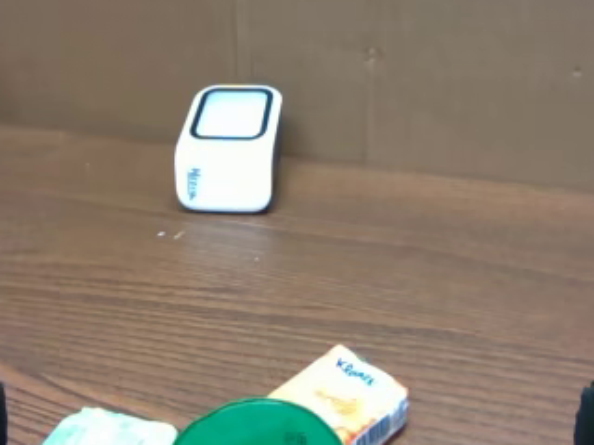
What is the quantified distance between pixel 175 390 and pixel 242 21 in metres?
0.41

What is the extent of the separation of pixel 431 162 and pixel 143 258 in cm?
31.1

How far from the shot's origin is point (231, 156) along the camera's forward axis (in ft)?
1.75

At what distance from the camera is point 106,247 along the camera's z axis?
0.51 m

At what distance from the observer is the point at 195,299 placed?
0.44m

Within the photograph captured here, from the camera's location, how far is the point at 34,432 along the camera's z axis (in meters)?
0.33

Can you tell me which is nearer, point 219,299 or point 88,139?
point 219,299

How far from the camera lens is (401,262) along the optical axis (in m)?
0.48

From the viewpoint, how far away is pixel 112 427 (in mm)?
302

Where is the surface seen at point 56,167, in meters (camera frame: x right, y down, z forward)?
(-0.267, -0.061, 0.662)

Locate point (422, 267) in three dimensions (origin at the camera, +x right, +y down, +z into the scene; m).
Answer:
(0.097, 0.035, 0.472)

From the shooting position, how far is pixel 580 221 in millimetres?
531

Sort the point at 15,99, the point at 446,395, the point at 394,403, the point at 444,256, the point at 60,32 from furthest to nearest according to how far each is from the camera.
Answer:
1. the point at 15,99
2. the point at 60,32
3. the point at 444,256
4. the point at 446,395
5. the point at 394,403

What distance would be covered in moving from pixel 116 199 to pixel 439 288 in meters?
0.33

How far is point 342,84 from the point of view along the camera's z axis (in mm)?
622

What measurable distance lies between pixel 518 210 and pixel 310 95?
0.796 ft

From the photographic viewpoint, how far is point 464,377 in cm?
36.7

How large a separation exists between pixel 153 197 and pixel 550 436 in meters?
0.41

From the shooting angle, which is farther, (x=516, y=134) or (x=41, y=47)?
(x=41, y=47)

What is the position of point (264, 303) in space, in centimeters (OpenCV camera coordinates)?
(-2.3, 5.7, 43.4)

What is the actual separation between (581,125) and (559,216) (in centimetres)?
9.0

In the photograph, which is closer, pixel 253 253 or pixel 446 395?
pixel 446 395

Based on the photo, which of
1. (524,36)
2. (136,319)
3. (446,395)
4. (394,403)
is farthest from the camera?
(524,36)
